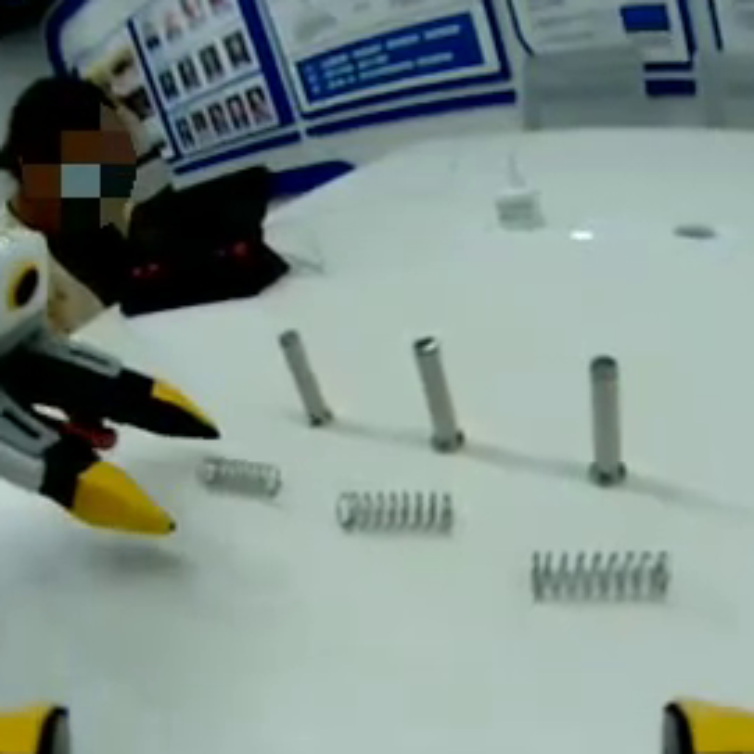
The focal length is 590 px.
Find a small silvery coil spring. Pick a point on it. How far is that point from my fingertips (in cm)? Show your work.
Where the fingertips would meet: pixel (385, 706), depth ≈ 12.5 cm
Small silvery coil spring: pixel (363, 513), depth ≈ 26.2 cm
Forward = object depth - fingertip depth = 26.2 - 12.5 = 13.7 cm
Right of the fingertips ≈ -0.6 cm
Down from the fingertips ≈ -2.8 cm
Total distance = sqrt(forward^2 + right^2 + down^2) = sqrt(13.7^2 + (-0.6)^2 + (-2.8)^2) = 14.0 cm
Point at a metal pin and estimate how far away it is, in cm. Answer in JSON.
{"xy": [449, 438], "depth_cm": 28.7}
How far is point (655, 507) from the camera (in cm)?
21.9
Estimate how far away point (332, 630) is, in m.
0.219
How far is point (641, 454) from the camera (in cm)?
24.7
